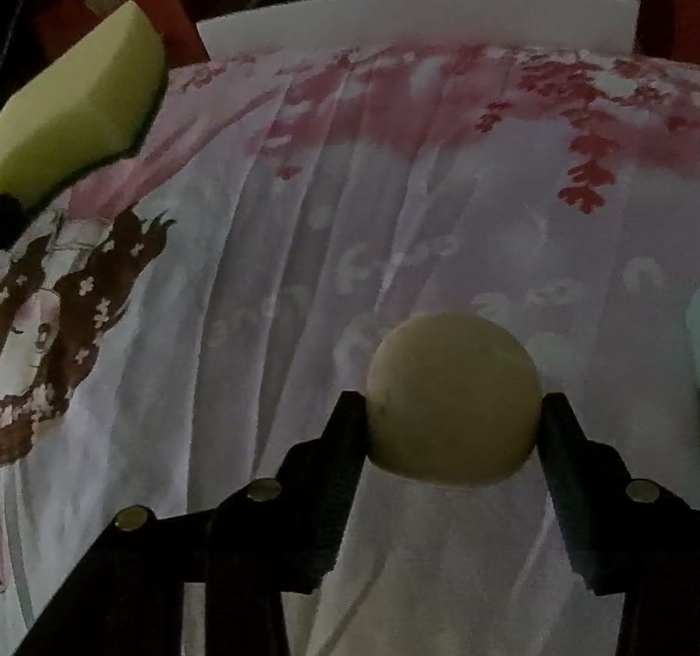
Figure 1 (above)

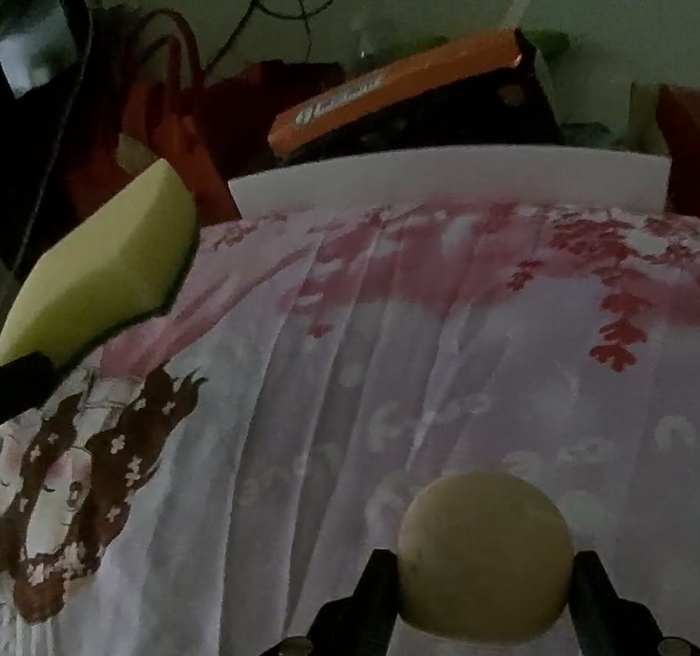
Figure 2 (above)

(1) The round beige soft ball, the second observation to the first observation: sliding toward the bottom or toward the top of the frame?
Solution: toward the top
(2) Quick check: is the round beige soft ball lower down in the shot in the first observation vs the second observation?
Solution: no
